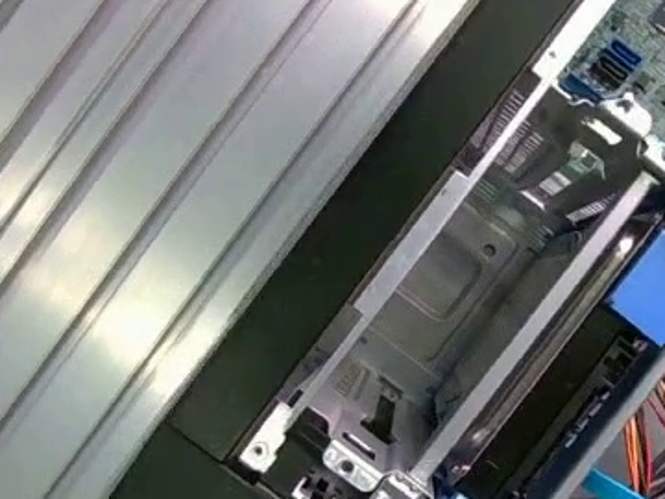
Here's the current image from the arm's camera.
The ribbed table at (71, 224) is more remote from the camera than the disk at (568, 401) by 18 cm.
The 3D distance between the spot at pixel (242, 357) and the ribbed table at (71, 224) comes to 22 cm.
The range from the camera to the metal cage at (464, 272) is 35 cm.
